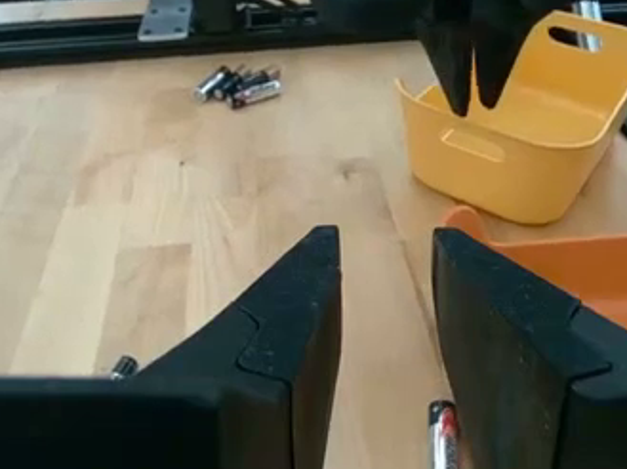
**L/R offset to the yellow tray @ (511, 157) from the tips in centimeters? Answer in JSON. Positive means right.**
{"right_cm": 10}

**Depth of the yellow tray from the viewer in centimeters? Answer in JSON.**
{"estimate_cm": 39}

